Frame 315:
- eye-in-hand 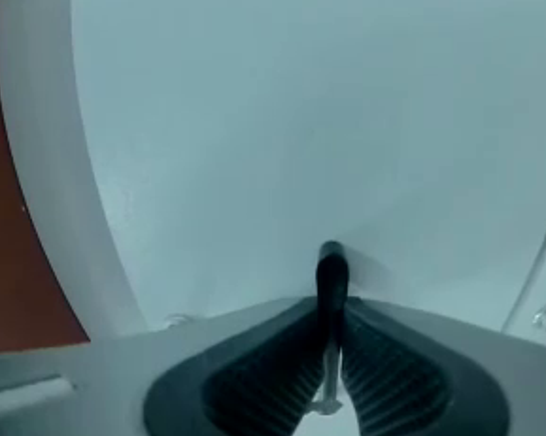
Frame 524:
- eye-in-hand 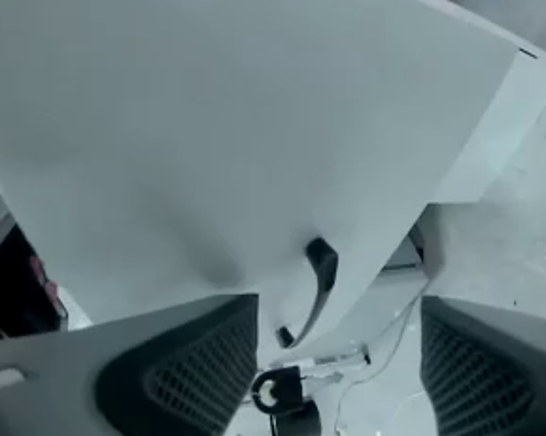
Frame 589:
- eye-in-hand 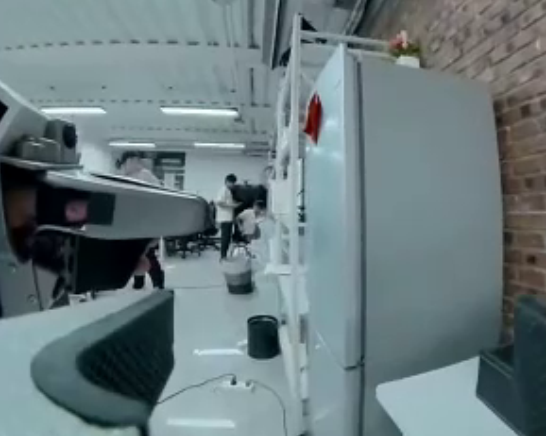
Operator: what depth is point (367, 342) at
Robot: 69.4 cm.
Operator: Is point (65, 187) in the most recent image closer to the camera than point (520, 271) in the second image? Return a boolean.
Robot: True
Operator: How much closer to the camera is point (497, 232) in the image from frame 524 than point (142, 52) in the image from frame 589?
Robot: 251.8 cm.
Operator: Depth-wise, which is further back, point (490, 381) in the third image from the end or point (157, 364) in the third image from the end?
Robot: Point (157, 364) in the third image from the end.
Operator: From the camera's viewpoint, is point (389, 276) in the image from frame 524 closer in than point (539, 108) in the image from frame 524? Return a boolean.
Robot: False
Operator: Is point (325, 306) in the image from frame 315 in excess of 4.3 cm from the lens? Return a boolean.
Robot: True
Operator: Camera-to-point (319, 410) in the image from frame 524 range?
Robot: 142.0 cm.
